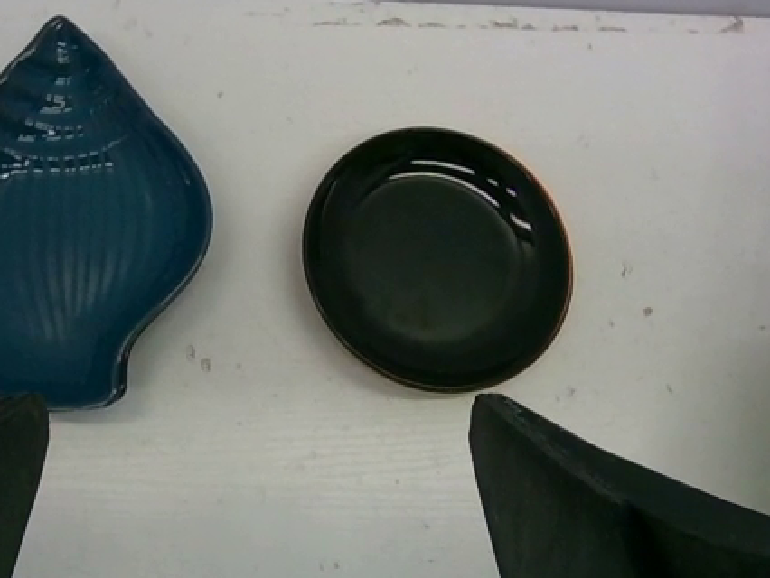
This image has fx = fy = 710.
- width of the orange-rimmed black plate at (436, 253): 15 centimetres
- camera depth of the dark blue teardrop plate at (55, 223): 37 centimetres
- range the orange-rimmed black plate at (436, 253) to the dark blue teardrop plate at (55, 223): 21 centimetres
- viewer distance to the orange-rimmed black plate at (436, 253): 39 centimetres
